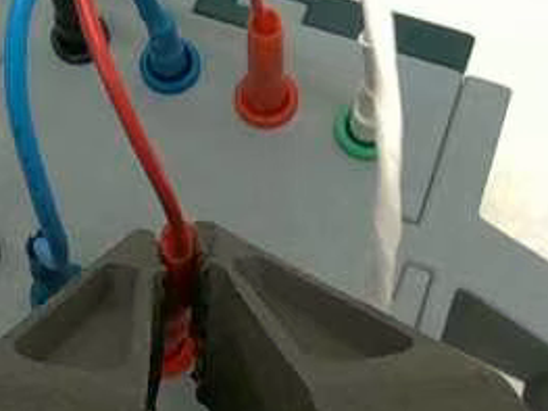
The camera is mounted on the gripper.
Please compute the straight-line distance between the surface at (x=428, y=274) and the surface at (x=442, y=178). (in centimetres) 2.2
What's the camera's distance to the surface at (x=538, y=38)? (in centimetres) 29.3
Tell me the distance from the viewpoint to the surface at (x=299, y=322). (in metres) 0.104
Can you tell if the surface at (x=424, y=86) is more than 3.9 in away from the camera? Yep.
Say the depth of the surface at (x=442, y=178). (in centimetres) 20.0
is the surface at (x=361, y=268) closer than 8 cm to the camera Nope.
